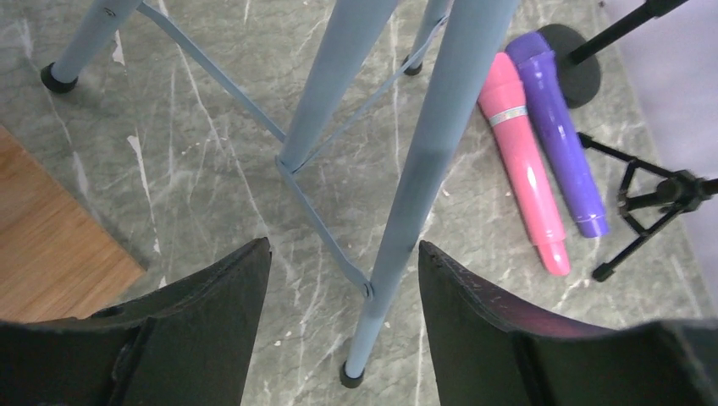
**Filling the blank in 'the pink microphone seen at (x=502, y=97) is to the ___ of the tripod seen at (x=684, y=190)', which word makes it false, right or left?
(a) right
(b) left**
a

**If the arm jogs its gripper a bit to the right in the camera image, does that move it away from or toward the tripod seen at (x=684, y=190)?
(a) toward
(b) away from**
a

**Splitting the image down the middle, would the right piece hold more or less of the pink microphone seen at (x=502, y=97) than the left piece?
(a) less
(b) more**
b

